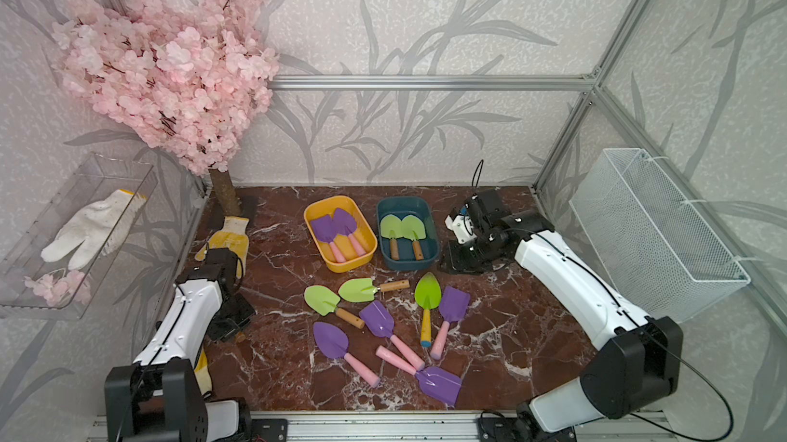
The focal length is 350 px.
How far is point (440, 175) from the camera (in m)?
1.244
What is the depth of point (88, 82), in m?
0.684
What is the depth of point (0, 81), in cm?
57.4
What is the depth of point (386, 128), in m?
1.111
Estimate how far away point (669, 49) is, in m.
0.767
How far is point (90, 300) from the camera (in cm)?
60.6
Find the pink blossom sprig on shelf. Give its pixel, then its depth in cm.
(56, 288), 60.3 cm
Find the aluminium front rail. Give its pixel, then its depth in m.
(316, 441), 0.760 m
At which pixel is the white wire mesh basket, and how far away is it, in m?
(661, 254), 0.637 m
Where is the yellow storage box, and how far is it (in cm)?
(339, 234), 109.1 cm
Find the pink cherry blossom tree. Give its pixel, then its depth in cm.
(193, 73), 68.6 cm
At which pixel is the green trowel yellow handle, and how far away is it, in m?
(427, 292), 0.971 m
